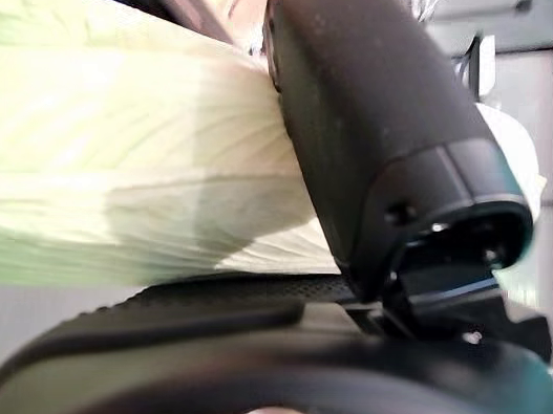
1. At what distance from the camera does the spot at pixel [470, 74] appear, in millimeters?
1533 mm
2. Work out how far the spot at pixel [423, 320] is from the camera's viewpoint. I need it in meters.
0.054 m
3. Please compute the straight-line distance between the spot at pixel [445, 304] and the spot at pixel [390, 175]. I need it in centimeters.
2.4 cm
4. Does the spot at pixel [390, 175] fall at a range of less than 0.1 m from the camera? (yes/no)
Yes
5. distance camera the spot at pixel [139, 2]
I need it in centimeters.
43.0 cm
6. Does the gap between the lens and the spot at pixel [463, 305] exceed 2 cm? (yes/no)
Yes
